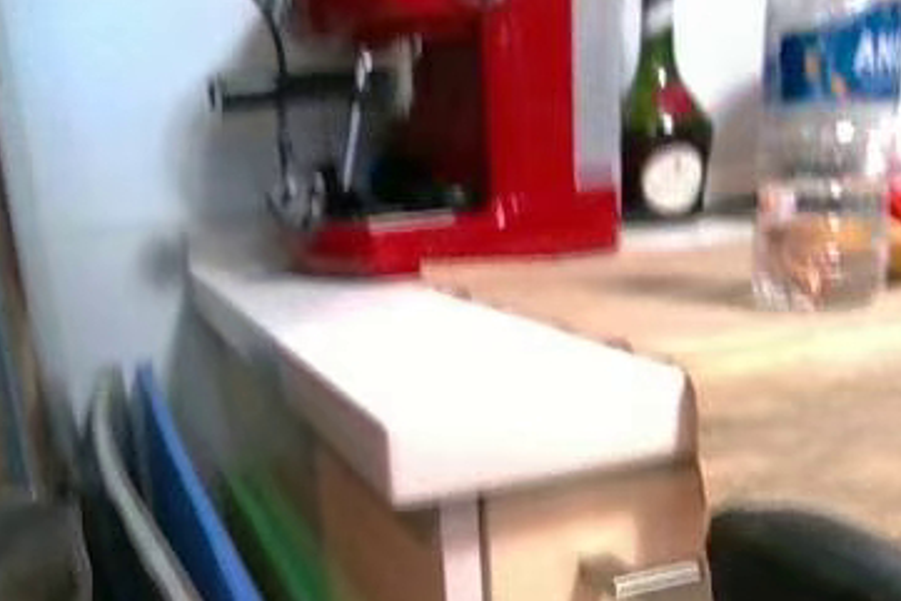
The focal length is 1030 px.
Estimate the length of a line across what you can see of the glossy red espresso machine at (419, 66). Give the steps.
True size ≈ 27.3 cm
Opposite edges: (278, 64), (620, 71)
Apparent size = √((620 − 278)² + (71 − 64)²) = 342 px
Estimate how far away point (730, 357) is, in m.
0.432
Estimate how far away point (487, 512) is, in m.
0.439
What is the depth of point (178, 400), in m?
0.957
